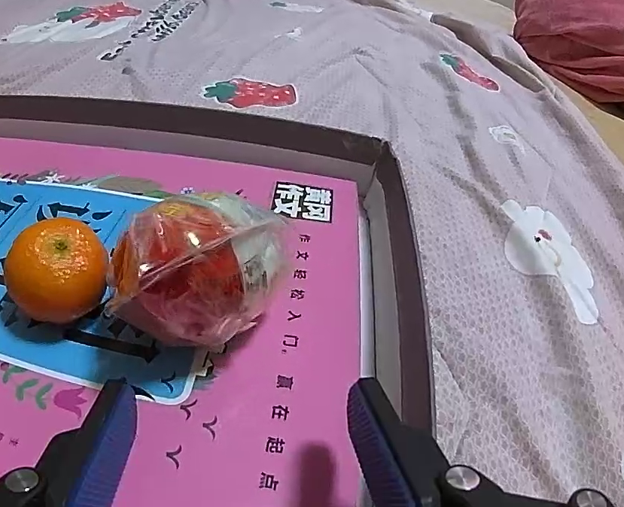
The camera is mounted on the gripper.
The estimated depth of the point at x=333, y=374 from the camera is 15.8 centimeters.
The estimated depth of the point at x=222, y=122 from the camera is 25.6 centimeters.
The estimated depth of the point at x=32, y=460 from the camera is 11.1 centimeters.
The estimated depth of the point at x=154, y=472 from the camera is 11.9 centimeters.
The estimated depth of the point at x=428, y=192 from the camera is 27.5 centimeters.
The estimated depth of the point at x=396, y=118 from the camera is 35.0 centimeters.
